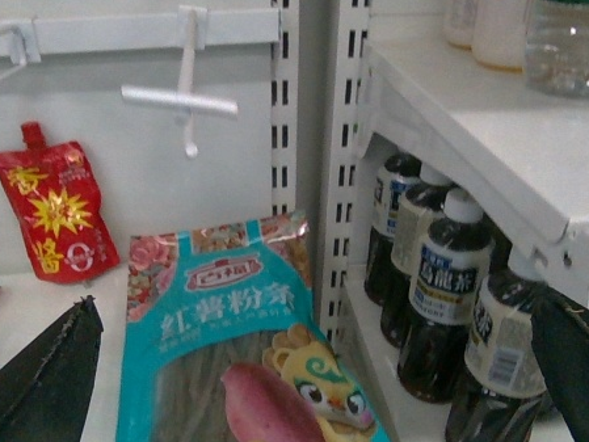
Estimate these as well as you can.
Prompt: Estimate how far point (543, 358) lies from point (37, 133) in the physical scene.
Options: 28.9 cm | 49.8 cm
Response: 49.8 cm

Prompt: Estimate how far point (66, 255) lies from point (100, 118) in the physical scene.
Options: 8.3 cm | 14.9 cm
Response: 14.9 cm

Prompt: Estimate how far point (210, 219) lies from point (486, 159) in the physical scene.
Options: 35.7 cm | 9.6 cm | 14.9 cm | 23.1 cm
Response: 35.7 cm

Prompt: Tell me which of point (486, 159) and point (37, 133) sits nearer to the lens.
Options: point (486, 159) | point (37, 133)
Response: point (486, 159)

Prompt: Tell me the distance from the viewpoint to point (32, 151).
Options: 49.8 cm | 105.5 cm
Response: 49.8 cm

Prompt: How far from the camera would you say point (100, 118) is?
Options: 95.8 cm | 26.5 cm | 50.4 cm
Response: 50.4 cm

